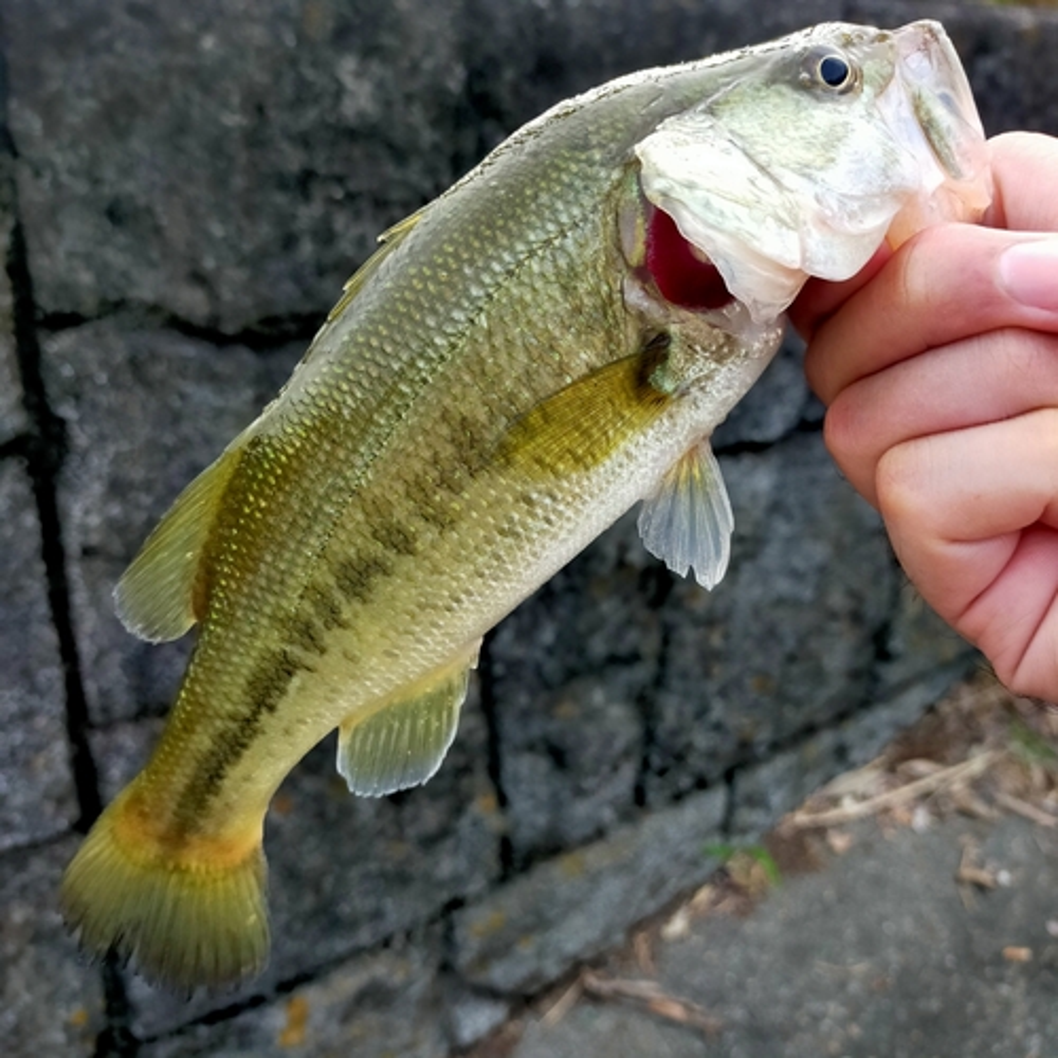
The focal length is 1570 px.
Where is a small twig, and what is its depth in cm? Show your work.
Position in the image: (894, 794)
Endpoints: (786, 826), (997, 758)
Size in the image = √((997 − 786)² + (826 − 758)²) = 222 px
True size ≈ 12.0 cm
Distance = focal length × true size / size in the image = 1570 × 12.0 / 222 = 84.9 cm
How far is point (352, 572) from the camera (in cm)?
43.4
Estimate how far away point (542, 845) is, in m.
0.697
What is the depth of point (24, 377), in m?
0.503
